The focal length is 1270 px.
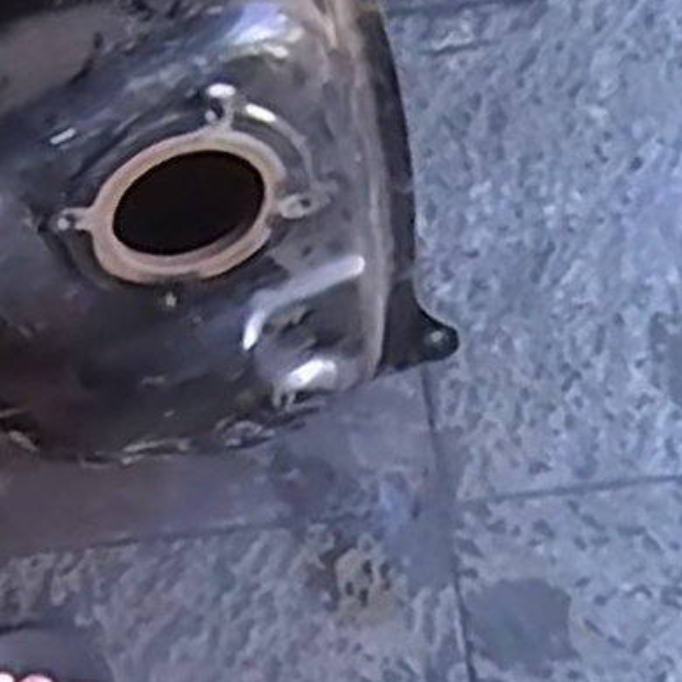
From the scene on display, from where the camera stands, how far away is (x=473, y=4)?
744 mm

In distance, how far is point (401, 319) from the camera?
0.61 m

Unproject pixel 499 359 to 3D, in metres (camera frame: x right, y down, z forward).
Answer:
(0.082, 0.009, 0.666)

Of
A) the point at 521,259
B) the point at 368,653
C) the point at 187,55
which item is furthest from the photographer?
the point at 521,259

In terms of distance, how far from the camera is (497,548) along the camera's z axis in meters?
0.63

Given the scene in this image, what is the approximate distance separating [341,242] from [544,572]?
0.711 feet

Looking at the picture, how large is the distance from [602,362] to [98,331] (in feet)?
0.95

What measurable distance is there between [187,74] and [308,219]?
0.314 ft

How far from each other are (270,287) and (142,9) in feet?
0.43

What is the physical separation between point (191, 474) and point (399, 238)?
167 mm

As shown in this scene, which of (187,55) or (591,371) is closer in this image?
(187,55)

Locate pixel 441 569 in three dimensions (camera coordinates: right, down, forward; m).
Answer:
(0.048, 0.110, 0.626)

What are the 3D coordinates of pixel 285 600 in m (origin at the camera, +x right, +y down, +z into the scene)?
(-0.027, 0.125, 0.620)

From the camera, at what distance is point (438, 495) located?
2.098 ft

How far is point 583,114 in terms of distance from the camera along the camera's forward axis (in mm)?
718

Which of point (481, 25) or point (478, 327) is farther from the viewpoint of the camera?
point (481, 25)

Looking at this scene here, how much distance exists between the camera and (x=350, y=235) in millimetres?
501

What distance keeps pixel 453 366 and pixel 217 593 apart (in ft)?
0.55

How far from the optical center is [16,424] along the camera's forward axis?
1.695ft

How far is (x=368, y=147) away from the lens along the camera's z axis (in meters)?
0.51

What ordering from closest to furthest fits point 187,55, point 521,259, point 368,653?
point 187,55, point 368,653, point 521,259

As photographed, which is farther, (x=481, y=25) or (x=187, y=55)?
(x=481, y=25)

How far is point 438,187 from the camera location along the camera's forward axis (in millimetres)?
698
